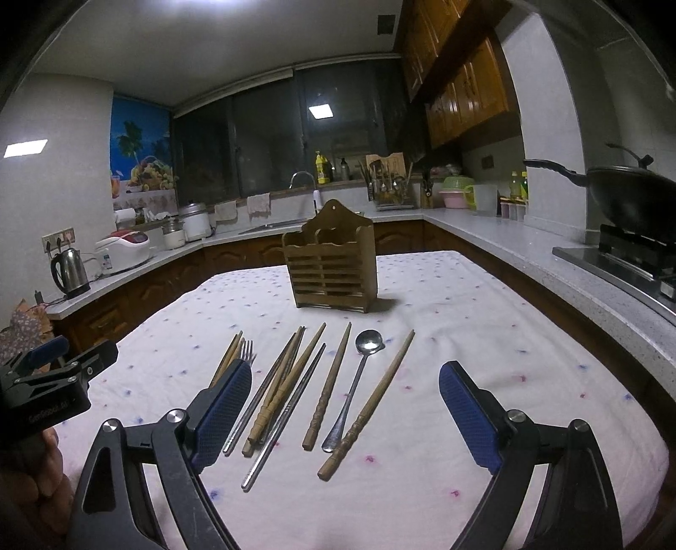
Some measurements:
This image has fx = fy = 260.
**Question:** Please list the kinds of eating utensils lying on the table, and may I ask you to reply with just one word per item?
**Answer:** Chopsticks, spoon, fork

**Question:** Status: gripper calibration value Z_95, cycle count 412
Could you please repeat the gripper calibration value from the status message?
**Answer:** It is Z_95.

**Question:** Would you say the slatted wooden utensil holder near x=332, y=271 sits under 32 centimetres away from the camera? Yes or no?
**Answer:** No.

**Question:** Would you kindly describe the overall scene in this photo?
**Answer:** This is a kitchen with wooden cabinets, a light countertop running around the walls and dark windows above the sink. In the middle is a table with a pale, spotted cloth, where chopsticks and other utensils lie in front of a slatted wooden holder. Black gripper fingers with blue pads reach in from the bottom of the view.

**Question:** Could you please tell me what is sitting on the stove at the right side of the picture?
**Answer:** It is a dark wok with a long handle.

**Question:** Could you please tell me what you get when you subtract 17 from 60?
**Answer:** Subtracting 17 from 60 gives 43.

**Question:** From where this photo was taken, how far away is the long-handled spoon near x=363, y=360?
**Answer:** Roughly 30.1 centimetres from the viewpoint.

